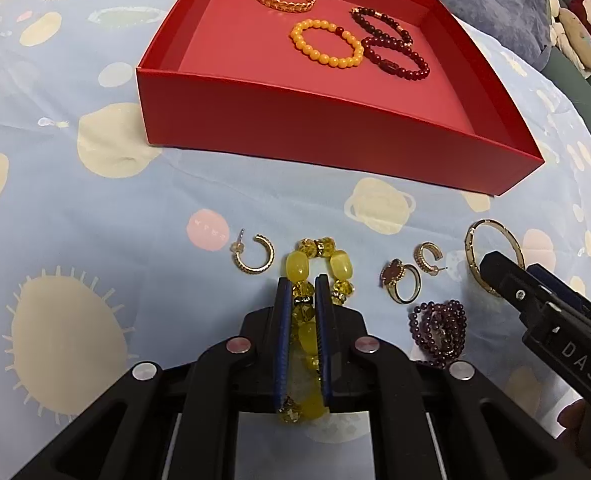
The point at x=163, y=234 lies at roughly 12.6 cm from the camera.
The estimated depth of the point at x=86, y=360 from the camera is 9.7 cm.
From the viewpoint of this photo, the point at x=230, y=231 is 13.5 cm away.
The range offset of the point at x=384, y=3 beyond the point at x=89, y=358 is 15.5 cm.
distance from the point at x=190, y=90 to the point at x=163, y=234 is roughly 6.2 cm
